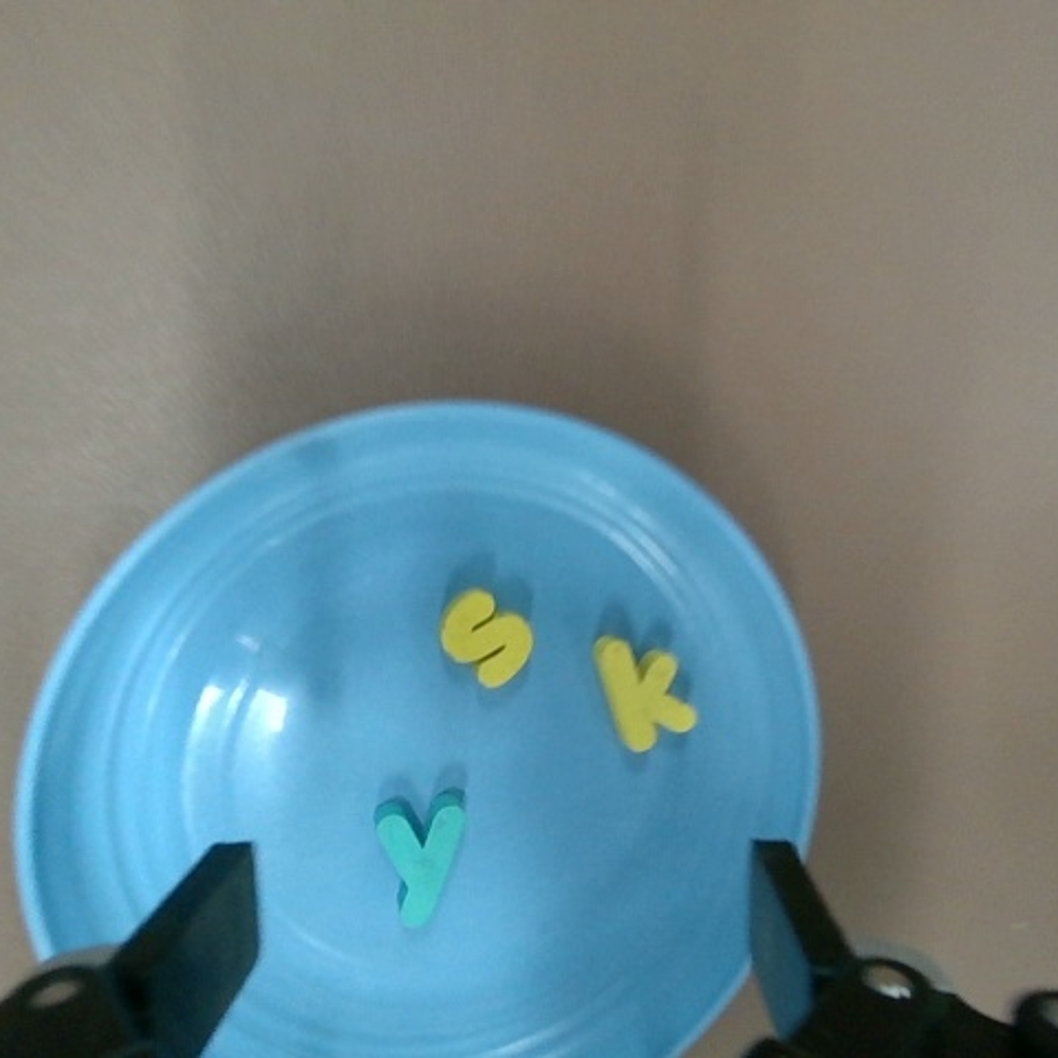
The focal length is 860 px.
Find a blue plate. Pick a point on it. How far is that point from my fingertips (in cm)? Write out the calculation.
Where the fingertips would meet: pixel (506, 861), depth ≈ 16.4 cm
Blue plate: pixel (252, 684), depth ≈ 21.5 cm
Forward = object depth − fingertip depth = 21.5 − 16.4 = 5.1 cm
Right of the fingertips ≈ -6.7 cm
Down from the fingertips ≈ -2.6 cm
Total distance = √(forward² + right² + down²) = √(5.1² + (-6.7)² + (-2.6)²) = 8.8 cm
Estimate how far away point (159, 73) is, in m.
0.20
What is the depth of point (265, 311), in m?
0.21
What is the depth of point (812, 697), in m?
0.23
